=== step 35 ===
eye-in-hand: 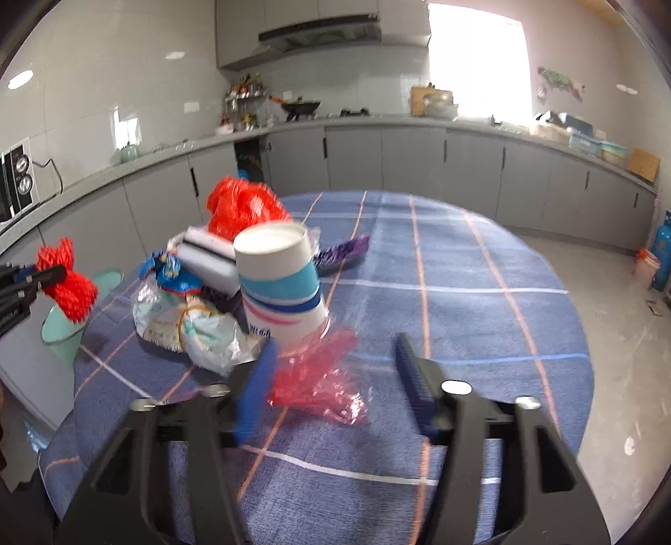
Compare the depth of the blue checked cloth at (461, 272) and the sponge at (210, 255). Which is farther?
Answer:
The blue checked cloth.
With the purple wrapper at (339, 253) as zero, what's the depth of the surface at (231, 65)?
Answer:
134.8cm.
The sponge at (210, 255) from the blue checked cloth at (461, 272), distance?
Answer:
24.6cm.
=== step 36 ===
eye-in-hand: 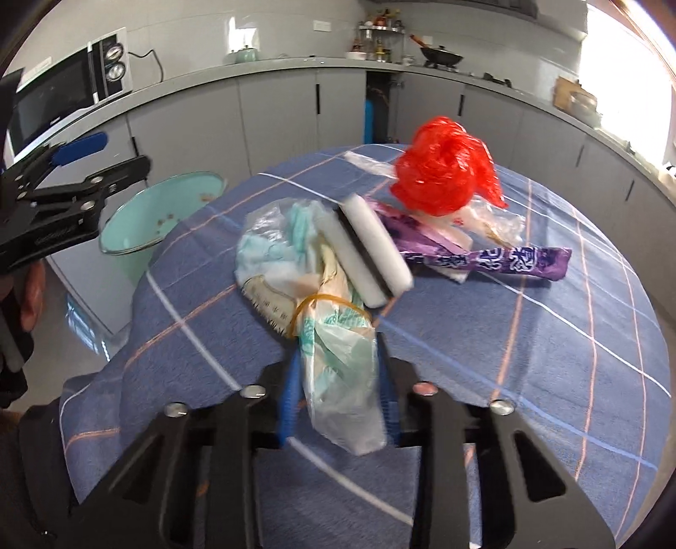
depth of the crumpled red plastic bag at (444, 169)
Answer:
14.8cm.
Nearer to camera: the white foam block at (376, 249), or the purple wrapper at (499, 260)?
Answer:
The white foam block.
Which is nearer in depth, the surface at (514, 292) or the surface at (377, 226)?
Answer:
The surface at (377, 226).
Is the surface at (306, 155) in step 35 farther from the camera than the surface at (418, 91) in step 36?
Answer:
Yes.
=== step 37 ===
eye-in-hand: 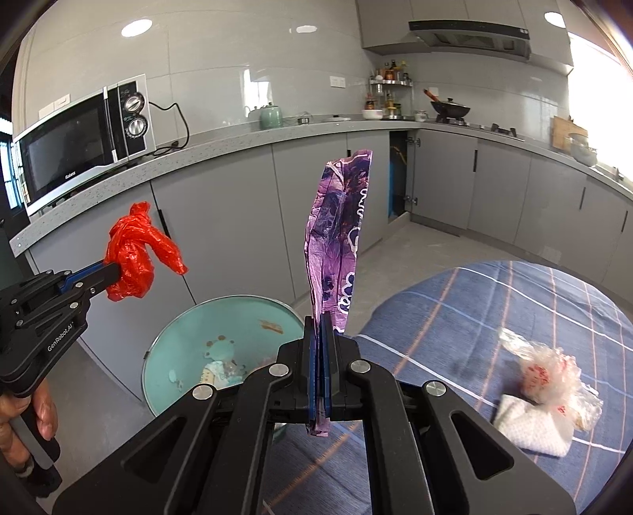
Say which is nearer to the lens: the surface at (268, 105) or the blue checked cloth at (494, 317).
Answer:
The blue checked cloth at (494, 317).
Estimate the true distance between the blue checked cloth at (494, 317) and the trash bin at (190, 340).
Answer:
42.3cm.
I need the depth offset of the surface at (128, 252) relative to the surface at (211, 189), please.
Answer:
-46.1cm.
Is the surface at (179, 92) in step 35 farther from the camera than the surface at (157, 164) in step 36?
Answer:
Yes.
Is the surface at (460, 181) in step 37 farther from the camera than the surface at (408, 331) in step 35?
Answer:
Yes.
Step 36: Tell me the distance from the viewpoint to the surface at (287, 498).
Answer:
8.5cm.
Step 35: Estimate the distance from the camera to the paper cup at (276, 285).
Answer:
16.3cm.
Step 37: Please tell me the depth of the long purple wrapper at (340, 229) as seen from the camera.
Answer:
15.8cm.
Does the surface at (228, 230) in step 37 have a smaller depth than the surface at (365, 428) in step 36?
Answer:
No.
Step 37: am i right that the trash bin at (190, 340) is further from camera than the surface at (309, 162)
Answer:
No.
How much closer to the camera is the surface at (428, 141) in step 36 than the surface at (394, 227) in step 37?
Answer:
149.6cm.
